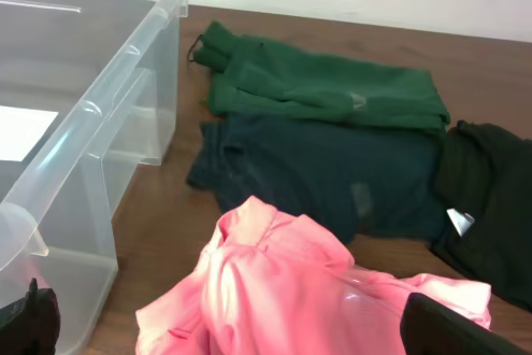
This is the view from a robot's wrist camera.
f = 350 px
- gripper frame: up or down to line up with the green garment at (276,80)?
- Up.
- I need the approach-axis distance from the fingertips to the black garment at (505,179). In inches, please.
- About 6.9 in.
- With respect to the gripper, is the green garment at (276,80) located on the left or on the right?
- Right.
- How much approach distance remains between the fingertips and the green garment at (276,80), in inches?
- About 11.0 in.
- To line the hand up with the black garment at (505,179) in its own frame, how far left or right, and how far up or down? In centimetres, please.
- Right: 21.2 cm, down: 3.0 cm.
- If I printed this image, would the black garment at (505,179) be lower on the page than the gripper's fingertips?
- No.
